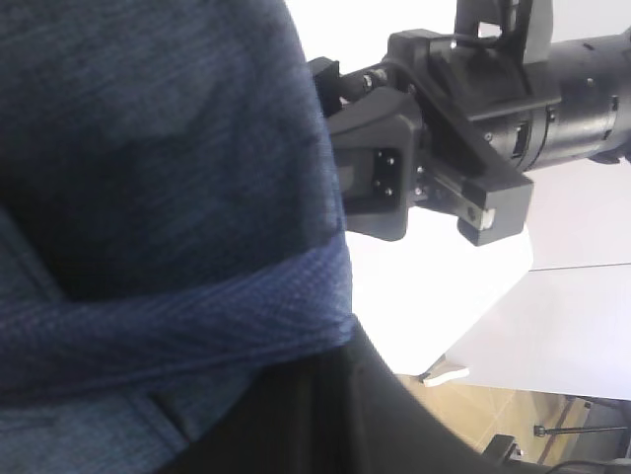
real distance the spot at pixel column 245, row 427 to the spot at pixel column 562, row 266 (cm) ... 126.2
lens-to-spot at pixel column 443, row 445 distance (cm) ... 6.7
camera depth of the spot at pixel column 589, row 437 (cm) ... 257.3
